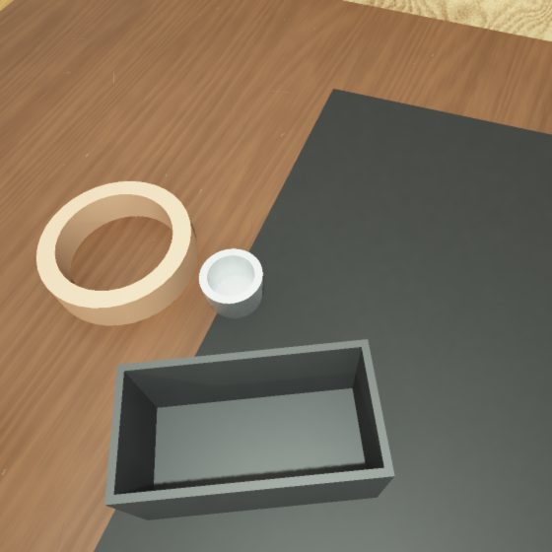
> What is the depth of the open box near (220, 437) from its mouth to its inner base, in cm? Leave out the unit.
6
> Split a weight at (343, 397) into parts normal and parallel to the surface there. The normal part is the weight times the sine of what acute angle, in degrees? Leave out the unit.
90
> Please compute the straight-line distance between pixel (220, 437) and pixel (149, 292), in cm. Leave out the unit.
9
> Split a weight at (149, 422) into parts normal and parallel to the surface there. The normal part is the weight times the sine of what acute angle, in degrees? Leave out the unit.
0
